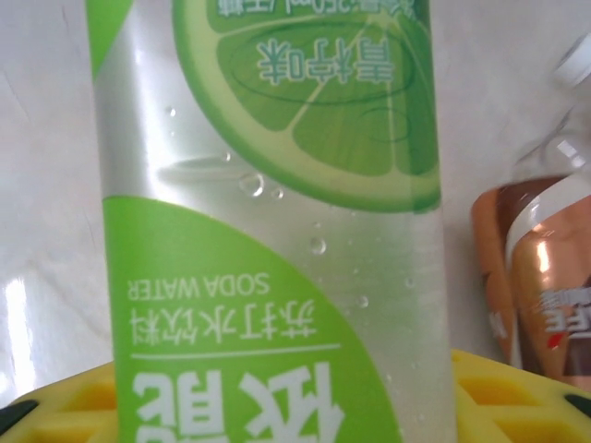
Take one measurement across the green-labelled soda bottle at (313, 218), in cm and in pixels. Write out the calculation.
Real span ≈ 5.1 cm
Opposite edges: (105, 232), (439, 210)
Span in pixels = √((439 - 105)² + (232 - 210)²) = 335 px
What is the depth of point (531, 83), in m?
0.280
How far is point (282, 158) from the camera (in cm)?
5.0
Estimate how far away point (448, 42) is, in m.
0.289
